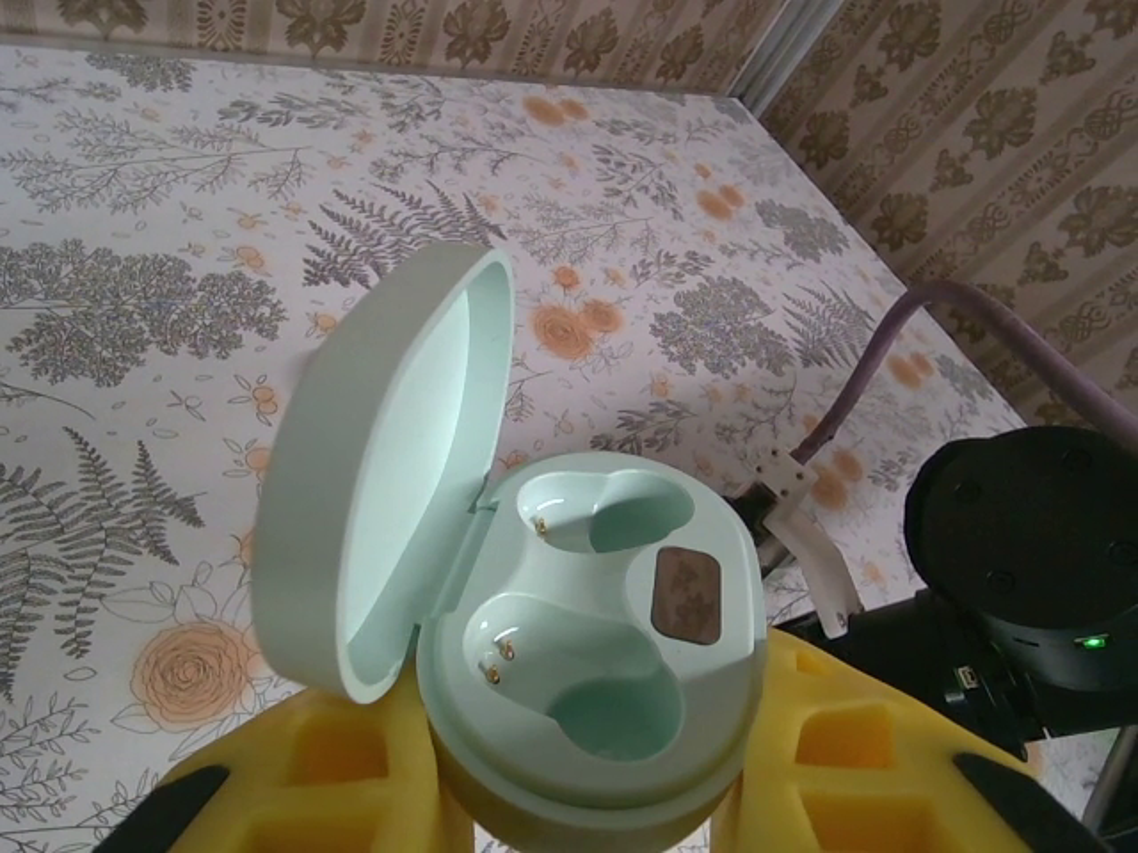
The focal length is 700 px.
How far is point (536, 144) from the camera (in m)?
0.584
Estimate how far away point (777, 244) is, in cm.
67.9
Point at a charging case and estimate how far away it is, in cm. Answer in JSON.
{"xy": [575, 603], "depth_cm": 9.1}
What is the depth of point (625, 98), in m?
0.709
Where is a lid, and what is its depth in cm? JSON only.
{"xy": [374, 581], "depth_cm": 8.8}
